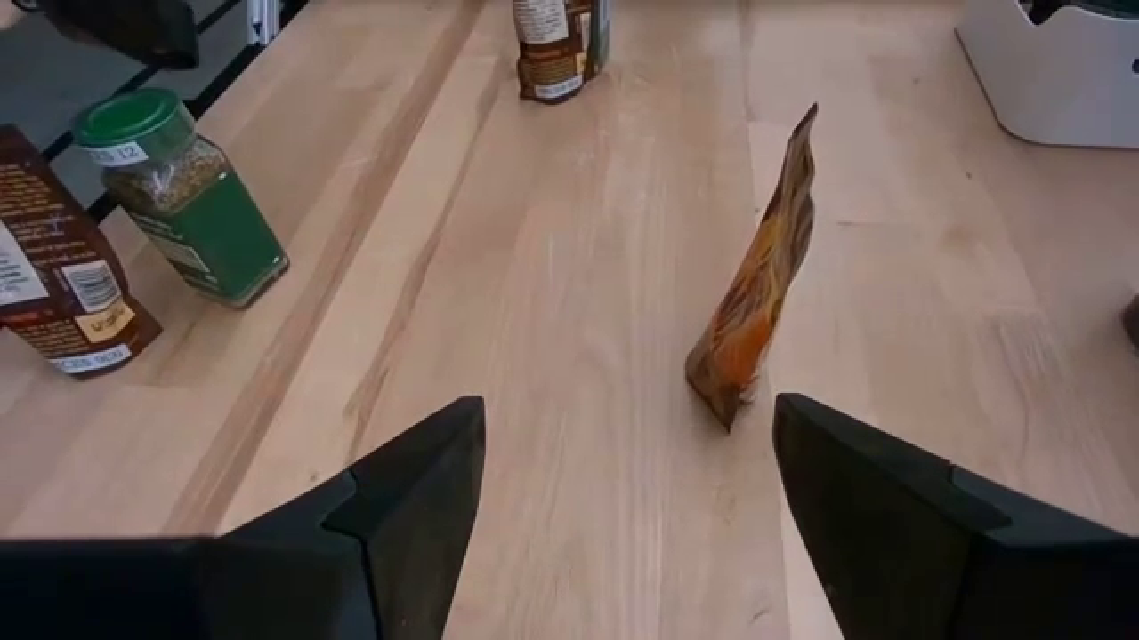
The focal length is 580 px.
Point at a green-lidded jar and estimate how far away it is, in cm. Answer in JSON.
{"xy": [171, 180], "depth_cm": 25.9}
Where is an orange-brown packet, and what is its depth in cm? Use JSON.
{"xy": [725, 356], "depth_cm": 23.0}
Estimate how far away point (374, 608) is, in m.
0.06
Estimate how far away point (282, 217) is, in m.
0.36
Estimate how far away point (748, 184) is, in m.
0.36
